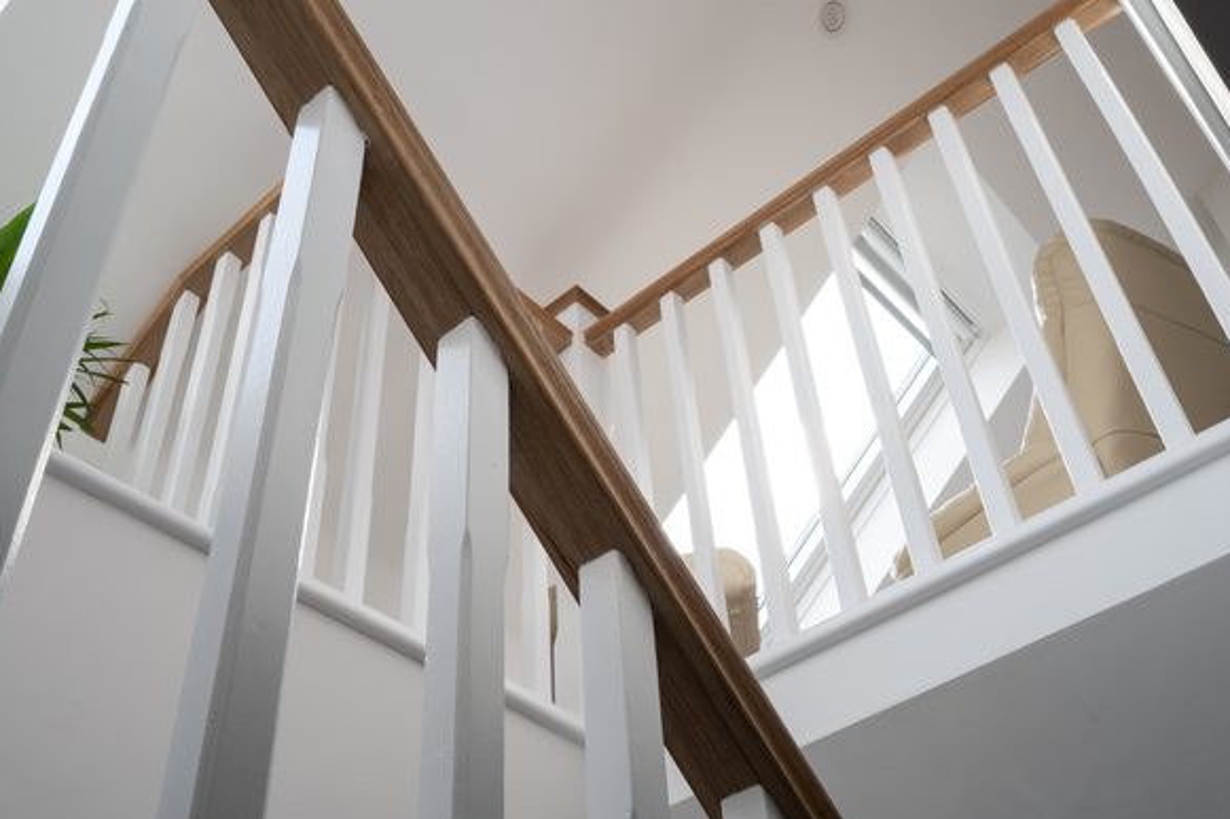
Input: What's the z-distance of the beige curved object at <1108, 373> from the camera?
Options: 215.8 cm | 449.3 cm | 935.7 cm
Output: 449.3 cm
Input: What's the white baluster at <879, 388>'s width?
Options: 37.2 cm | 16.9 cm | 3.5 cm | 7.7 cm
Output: 3.5 cm
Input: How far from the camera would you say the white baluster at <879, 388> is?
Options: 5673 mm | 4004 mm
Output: 4004 mm
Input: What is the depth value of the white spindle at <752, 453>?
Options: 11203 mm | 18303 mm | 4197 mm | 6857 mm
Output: 4197 mm
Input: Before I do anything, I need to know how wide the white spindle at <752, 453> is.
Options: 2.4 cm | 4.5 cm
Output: 4.5 cm
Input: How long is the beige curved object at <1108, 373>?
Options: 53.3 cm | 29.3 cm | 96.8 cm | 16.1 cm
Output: 96.8 cm
